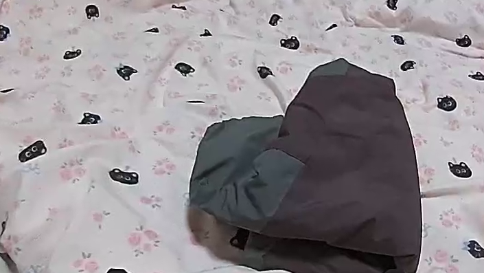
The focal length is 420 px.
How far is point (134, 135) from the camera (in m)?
0.467
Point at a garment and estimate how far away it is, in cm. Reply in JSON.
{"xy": [320, 189], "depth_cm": 31.8}
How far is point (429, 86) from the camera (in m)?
0.605
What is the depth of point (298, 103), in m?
0.360
